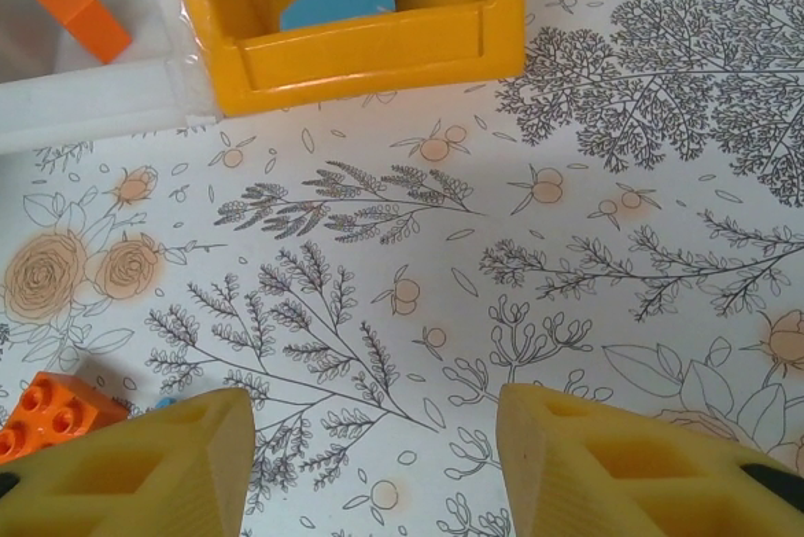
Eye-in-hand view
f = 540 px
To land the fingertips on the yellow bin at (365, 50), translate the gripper 0.1 in left, 1.6 in up and 5.3 in forward.
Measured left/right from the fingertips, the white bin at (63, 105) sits 4.8 in left.
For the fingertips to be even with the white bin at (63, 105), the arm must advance 5.6 in.
